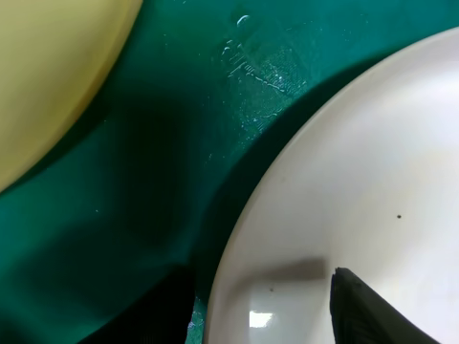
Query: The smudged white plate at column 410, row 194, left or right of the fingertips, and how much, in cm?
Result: Right 5.1 centimeters
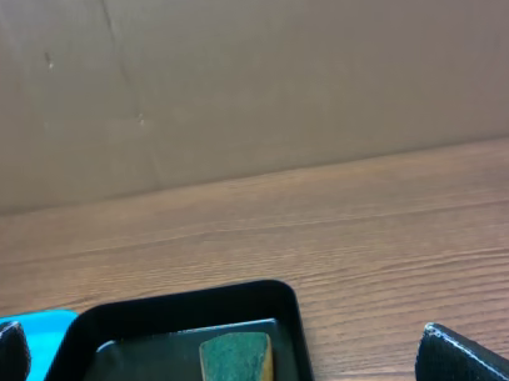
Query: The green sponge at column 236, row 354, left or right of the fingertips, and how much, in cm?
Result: Right 1.1 centimeters
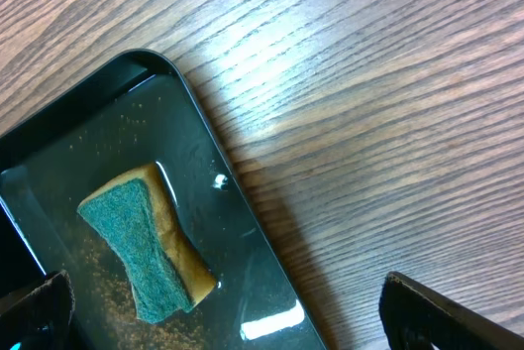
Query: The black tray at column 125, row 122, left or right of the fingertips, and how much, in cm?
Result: Left 6.7 centimeters
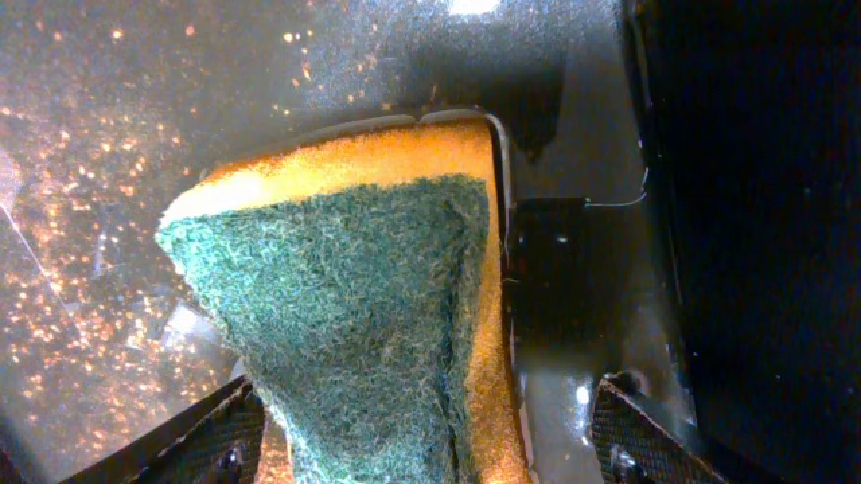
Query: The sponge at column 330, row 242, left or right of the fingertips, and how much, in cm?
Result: Left 1.3 centimeters
